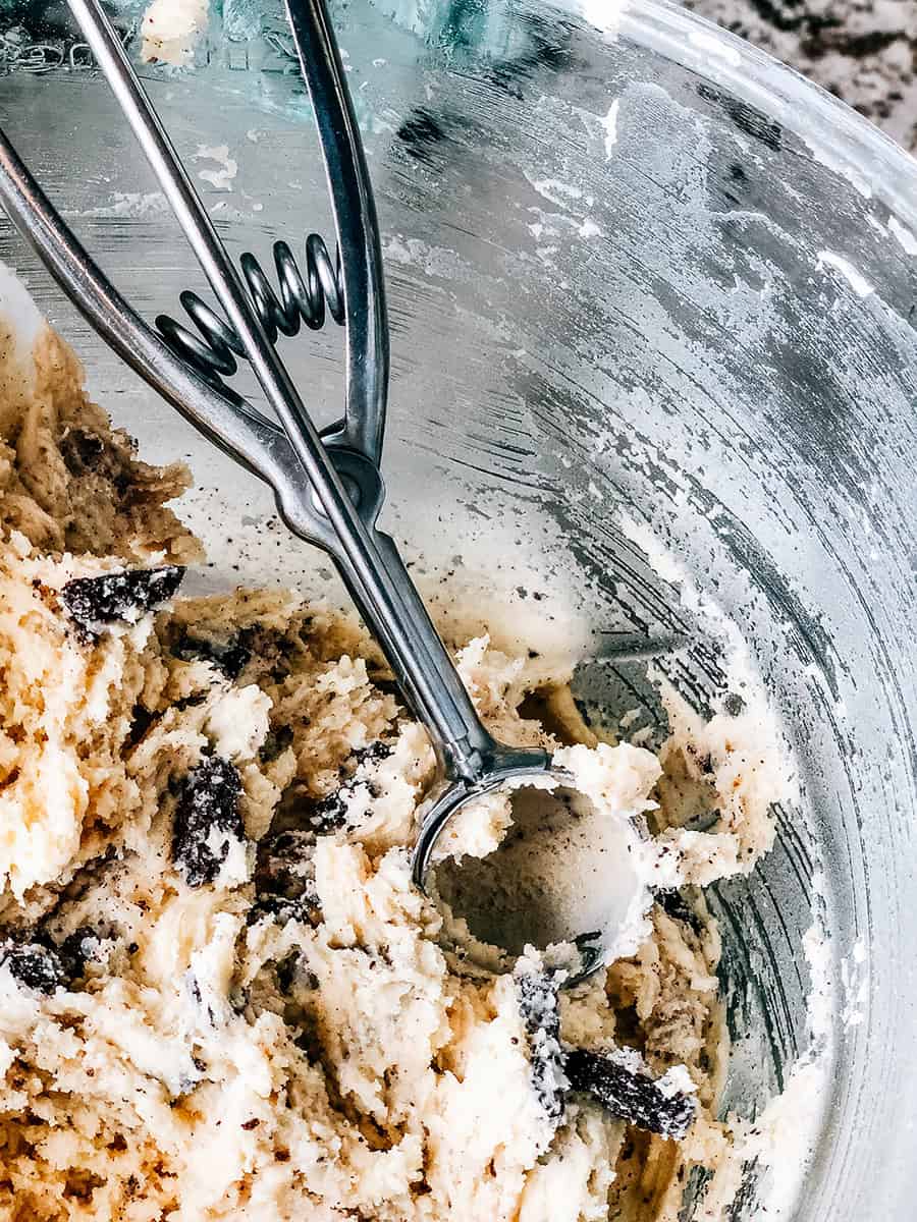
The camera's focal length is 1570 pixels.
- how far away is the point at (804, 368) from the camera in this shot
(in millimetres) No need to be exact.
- ~289 mm
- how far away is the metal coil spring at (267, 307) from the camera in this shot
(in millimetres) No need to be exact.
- ~262 mm
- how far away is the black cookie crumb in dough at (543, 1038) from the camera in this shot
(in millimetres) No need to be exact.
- ~269 mm
